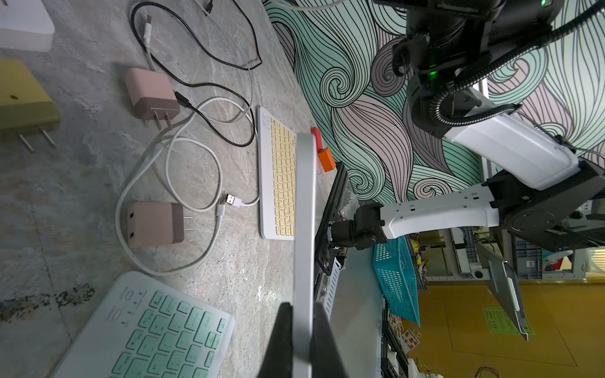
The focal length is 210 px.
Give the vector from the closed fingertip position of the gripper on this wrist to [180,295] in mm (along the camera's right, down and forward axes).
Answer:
(-132, 57, 141)

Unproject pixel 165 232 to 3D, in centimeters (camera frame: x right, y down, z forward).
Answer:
(-13.5, 3.8, 21.6)

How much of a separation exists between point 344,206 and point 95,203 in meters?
0.59

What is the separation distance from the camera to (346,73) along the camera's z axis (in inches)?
24.70

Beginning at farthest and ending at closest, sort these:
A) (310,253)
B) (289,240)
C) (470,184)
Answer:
(470,184) → (289,240) → (310,253)

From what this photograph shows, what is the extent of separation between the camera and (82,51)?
21.2 centimetres

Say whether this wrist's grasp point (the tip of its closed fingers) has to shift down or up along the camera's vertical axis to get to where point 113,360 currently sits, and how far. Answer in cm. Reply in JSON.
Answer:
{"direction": "down", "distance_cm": 8.6}

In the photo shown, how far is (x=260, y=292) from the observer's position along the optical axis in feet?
1.10

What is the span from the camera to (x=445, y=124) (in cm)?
27.7

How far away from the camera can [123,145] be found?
22.5 centimetres

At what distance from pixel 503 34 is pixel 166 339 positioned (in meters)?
0.46

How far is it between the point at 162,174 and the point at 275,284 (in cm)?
23.7

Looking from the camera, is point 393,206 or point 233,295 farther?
point 393,206

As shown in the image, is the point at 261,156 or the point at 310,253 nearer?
the point at 310,253

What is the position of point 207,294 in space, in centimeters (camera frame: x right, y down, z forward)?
(-11.3, 11.9, 26.5)

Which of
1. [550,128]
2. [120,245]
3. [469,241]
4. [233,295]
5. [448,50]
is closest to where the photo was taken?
[120,245]

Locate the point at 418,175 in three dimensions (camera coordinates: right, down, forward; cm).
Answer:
(41.0, -5.4, 72.5)

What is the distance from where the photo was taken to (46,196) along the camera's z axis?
17.3 centimetres

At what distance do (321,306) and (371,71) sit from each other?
2.184 feet

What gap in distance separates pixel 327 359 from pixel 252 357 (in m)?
0.30

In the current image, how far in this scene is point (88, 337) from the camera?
6.86 inches

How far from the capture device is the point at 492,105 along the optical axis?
0.26 metres

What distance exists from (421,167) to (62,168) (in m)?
0.81

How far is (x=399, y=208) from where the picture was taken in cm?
46.8

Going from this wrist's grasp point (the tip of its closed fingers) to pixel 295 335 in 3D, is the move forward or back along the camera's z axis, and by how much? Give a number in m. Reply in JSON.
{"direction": "back", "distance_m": 0.020}

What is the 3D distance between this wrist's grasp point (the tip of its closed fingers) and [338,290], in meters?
0.51

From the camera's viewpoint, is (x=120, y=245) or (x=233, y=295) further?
(x=233, y=295)
